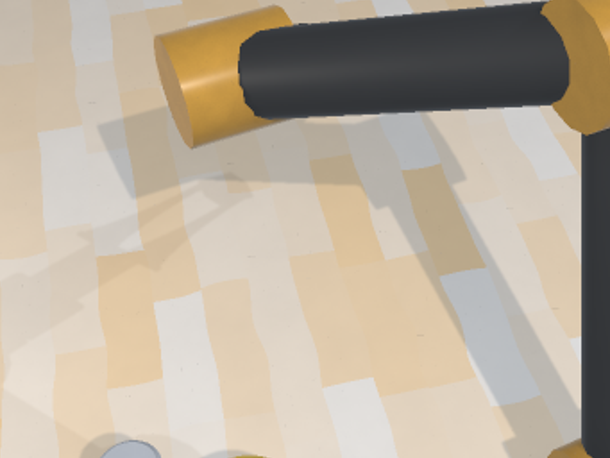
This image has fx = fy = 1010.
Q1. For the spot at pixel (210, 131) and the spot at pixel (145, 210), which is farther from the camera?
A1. The spot at pixel (145, 210).

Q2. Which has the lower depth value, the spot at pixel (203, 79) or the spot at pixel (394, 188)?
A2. The spot at pixel (203, 79).

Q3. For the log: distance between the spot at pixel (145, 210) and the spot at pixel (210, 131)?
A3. 17.7 in.

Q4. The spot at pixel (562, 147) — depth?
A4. 48.4 in.

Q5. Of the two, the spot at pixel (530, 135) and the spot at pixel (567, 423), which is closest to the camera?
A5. The spot at pixel (567, 423).

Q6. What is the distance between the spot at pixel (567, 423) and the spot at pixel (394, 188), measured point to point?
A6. 14.3 in.

